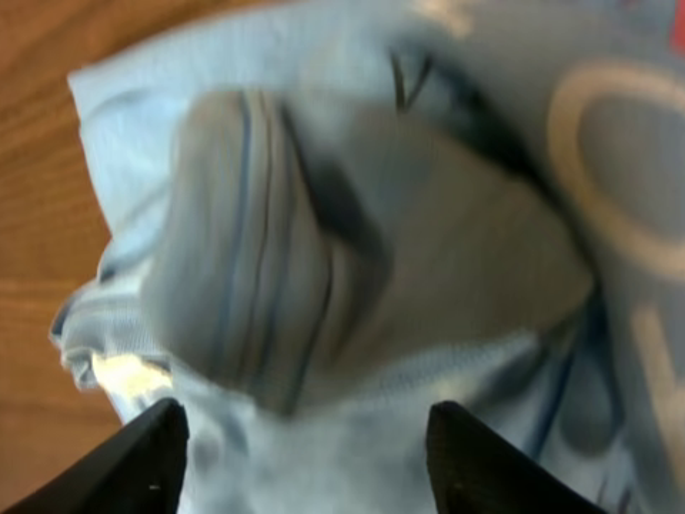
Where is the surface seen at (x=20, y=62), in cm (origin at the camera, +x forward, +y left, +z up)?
(19.4, 14.4, 8.7)

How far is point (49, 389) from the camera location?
0.246m

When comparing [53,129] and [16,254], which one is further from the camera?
[16,254]

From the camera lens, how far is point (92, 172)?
0.178 metres

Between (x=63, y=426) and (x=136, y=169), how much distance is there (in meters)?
0.176

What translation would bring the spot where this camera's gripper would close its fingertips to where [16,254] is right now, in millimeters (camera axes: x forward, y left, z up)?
(131, 161, 35)

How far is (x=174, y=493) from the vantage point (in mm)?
85

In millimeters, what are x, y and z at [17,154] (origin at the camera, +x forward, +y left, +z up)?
(208, 155, 49)

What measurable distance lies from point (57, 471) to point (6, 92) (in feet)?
0.709

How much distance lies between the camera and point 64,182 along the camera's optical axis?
0.670ft

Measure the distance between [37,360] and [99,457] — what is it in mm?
225

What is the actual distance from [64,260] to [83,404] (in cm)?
8.3

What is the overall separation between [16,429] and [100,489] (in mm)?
278

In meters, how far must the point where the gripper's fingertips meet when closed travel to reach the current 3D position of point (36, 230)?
0.196

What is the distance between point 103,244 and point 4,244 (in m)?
0.066

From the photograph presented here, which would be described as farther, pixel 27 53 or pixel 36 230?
pixel 36 230

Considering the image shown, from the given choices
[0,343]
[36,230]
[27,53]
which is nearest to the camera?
[27,53]

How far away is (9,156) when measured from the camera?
0.689 ft

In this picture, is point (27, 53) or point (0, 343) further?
point (0, 343)

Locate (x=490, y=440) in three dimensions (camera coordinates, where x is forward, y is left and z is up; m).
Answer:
(0.075, -0.023, -0.029)

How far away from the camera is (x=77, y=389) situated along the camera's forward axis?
0.786 ft

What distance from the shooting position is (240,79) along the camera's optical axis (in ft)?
0.458

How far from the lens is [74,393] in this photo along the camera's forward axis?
241mm

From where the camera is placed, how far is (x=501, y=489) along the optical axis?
6.4cm

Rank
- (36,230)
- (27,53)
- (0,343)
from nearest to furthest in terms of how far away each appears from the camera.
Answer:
(27,53)
(36,230)
(0,343)
